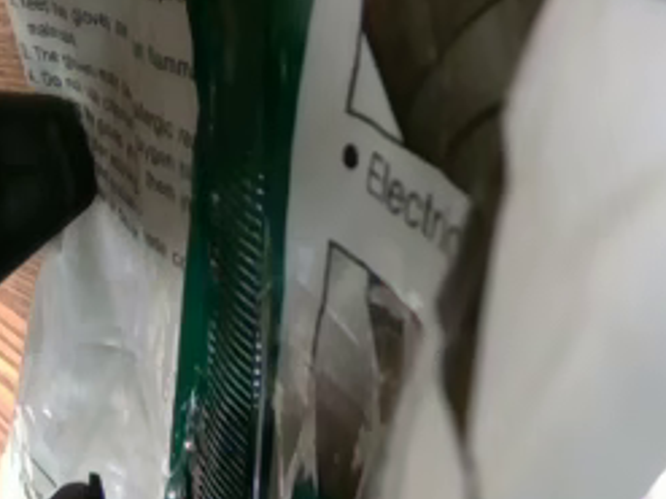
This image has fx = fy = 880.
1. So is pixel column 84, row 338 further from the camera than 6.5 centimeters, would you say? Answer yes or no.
yes
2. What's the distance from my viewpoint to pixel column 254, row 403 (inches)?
approx. 3 inches
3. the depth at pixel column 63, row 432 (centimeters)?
approx. 14 centimeters
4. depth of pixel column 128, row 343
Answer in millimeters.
approx. 122 millimeters
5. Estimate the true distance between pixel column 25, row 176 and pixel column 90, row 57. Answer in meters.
approx. 0.02 meters
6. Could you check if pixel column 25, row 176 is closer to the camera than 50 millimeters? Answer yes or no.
no
